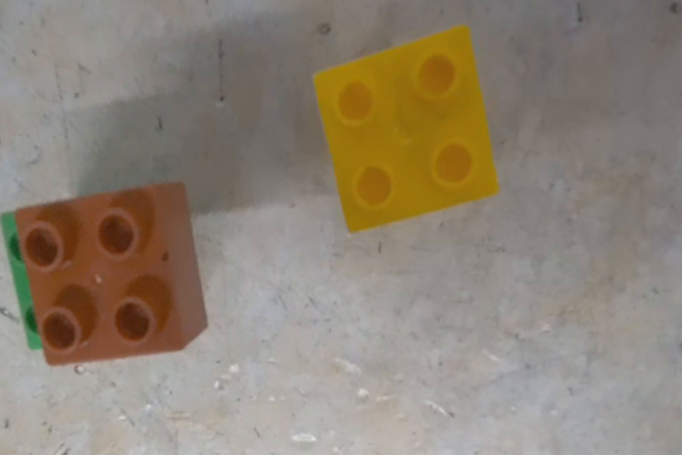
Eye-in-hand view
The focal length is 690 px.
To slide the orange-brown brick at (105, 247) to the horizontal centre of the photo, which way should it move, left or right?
Right.
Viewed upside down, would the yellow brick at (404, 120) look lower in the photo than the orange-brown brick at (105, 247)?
Yes.
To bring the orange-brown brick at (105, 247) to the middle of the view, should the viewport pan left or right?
Left.
